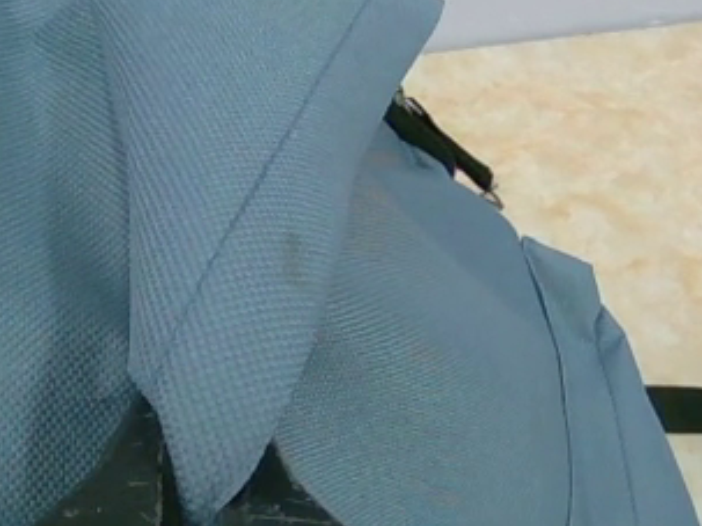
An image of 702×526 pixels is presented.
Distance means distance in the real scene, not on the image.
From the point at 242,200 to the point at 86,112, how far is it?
4.2 centimetres

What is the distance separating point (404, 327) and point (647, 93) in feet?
1.873

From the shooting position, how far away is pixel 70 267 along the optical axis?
146 mm

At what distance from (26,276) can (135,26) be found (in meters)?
0.050

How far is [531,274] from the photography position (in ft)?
1.090

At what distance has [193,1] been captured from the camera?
0.175 meters

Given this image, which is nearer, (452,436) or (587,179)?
(452,436)

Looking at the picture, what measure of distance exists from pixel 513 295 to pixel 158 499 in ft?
0.745

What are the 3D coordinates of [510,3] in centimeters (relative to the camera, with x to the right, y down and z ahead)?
(10.8, -18.2, 73.4)

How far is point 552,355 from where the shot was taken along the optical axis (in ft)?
1.028

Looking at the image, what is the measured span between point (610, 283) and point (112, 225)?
0.519 metres

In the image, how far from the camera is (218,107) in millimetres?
151

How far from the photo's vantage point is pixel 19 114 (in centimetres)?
15.8

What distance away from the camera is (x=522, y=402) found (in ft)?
0.877

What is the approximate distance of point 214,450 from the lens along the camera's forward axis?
11.2 centimetres

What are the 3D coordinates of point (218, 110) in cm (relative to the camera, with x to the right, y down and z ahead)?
(-2.0, -2.3, 15.1)

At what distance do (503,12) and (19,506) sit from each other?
0.667m

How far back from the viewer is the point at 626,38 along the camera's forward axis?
2.566 feet

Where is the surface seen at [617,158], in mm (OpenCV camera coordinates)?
(174, -69, 704)
